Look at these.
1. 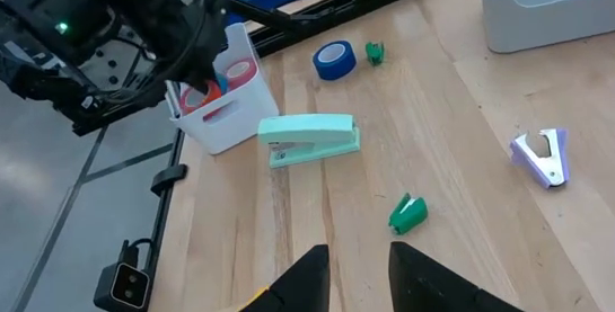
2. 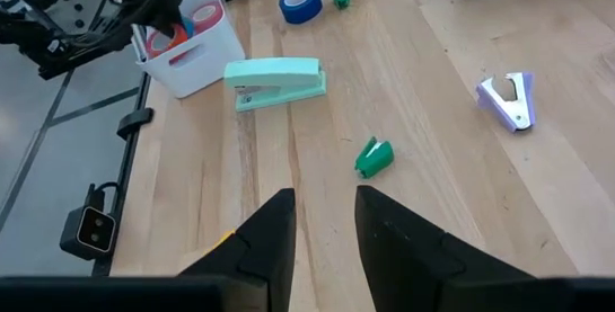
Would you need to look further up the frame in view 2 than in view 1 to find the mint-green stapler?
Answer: yes
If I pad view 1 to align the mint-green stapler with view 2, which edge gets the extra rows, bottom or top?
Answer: bottom
